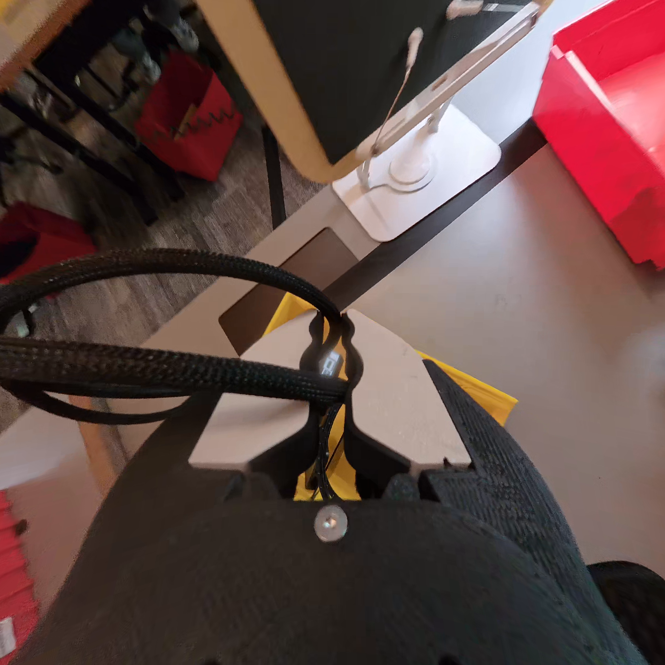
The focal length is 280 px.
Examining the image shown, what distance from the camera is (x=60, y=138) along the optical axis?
1.268 metres

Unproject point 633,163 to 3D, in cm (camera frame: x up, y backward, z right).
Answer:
(17.8, -29.4, 31.7)

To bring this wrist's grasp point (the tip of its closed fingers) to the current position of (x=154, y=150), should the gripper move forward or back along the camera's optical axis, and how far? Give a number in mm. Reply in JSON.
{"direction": "forward", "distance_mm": 1250}

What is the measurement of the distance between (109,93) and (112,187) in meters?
0.691

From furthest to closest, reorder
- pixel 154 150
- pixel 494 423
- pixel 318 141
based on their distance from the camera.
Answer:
pixel 154 150 → pixel 318 141 → pixel 494 423

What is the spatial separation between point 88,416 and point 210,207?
63.82 inches

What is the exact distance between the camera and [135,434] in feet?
1.636

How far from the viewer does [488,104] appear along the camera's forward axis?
0.438m

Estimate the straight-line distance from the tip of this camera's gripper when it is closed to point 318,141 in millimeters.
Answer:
227

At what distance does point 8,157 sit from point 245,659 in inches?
117.23

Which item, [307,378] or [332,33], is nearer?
[307,378]

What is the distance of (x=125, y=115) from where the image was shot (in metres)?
1.813

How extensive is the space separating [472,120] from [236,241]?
120.8cm

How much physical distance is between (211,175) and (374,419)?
1734mm

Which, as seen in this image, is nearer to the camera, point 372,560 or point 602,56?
point 372,560

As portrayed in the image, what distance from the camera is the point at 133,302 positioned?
151.5 cm

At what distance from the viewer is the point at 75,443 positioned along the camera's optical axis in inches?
17.89

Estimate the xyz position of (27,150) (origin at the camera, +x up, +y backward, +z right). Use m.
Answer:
(1.311, -2.013, -2.201)

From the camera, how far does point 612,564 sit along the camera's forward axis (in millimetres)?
300

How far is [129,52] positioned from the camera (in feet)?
4.713

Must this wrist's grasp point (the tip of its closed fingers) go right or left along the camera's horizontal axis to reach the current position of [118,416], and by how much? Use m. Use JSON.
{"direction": "left", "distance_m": 0.118}

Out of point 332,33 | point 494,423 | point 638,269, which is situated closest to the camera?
point 494,423

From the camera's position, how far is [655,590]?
0.916ft

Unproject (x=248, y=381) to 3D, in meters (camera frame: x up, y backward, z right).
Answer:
(-0.012, -0.070, -0.021)

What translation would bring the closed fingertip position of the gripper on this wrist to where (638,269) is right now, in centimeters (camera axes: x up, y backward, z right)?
(6.9, -20.4, 38.2)

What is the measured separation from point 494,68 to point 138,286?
171.7 cm
